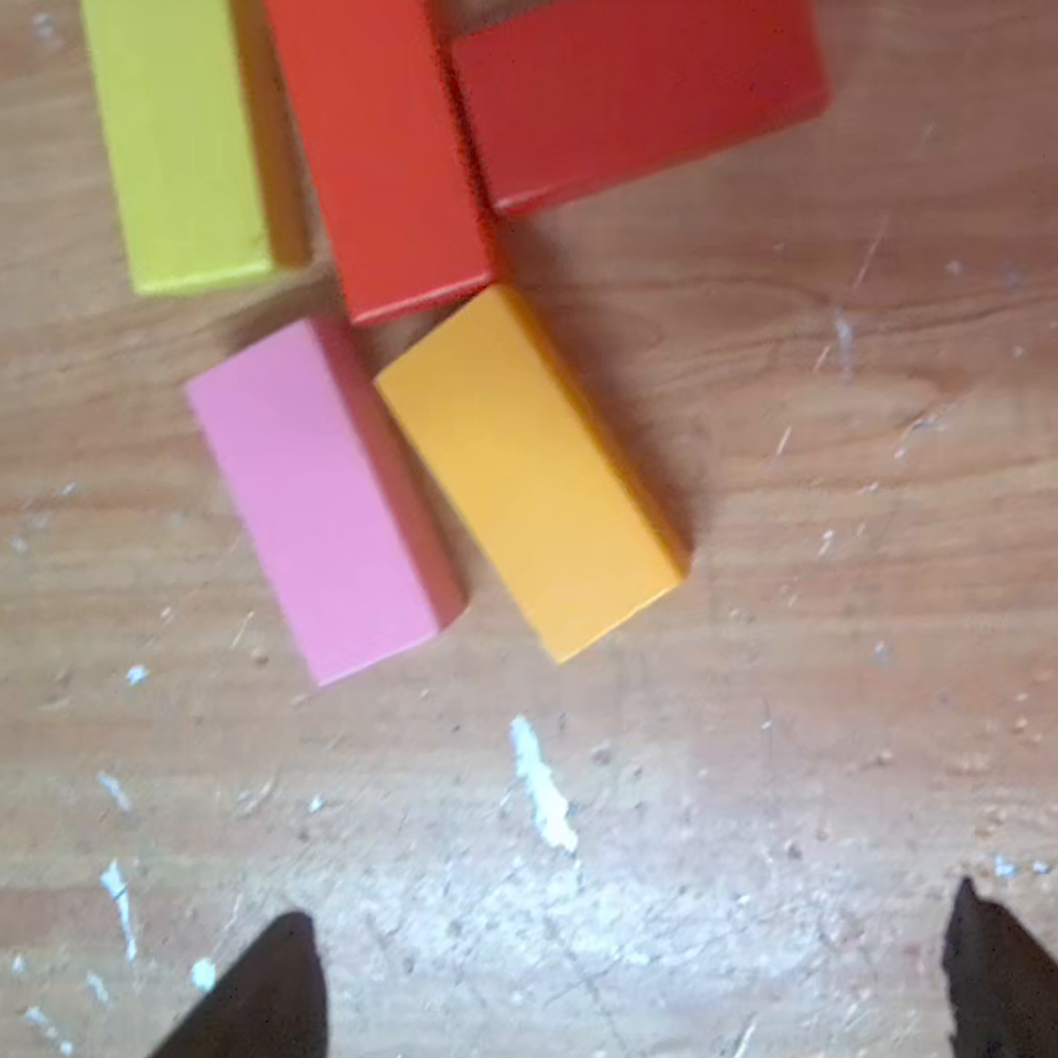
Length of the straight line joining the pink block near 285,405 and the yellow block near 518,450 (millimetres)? Roughly 47 mm
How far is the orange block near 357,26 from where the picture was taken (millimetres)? Roughly 166 mm
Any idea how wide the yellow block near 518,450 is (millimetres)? Roughly 32 mm
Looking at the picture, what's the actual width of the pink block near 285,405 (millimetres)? Roughly 33 mm
